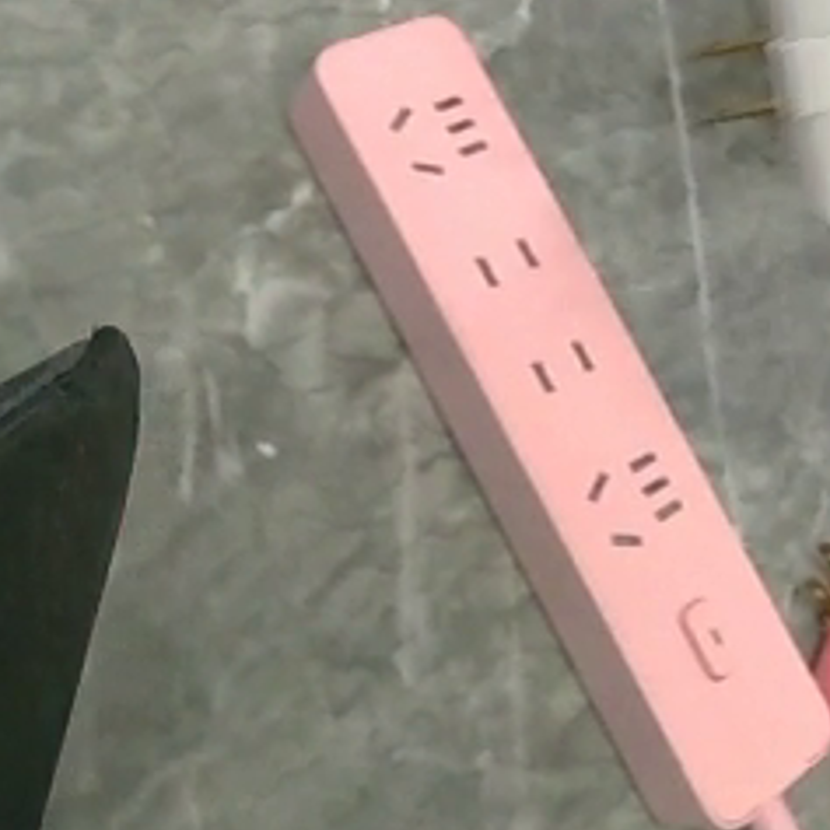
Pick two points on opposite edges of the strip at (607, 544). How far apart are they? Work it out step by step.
Real span ≈ 5.0 cm
Opposite edges: (530, 587), (712, 488)
Apparent span = √((712 - 530)² + (587 - 488)²) = 207 px
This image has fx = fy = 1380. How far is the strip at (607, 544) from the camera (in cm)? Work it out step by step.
Depth = focal length × real span / apparent span = 1380 × 5.0 / 207 = 33.3 cm
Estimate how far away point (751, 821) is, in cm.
31.5
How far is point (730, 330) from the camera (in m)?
0.408
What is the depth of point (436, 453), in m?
0.329
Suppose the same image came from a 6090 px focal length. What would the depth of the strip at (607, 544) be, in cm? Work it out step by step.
Depth = focal length × real span / apparent span = 6090 × 5.0 / 207 = 147.1 cm
